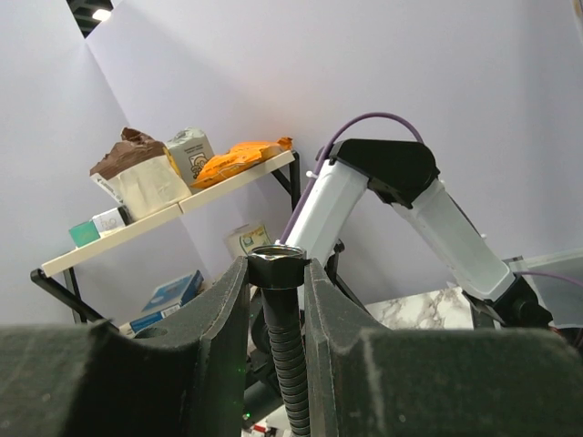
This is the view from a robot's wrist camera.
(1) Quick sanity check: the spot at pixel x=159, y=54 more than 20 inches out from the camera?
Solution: Yep.
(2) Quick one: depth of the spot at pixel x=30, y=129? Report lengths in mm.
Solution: 778 millimeters.
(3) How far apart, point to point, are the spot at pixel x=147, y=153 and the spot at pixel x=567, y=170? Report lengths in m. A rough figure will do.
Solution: 0.80 meters.
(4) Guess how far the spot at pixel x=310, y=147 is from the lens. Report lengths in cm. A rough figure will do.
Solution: 87 centimeters.
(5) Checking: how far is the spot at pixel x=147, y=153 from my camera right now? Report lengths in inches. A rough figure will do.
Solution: 24 inches.
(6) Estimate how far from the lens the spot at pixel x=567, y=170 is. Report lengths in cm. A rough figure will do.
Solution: 70 centimeters.
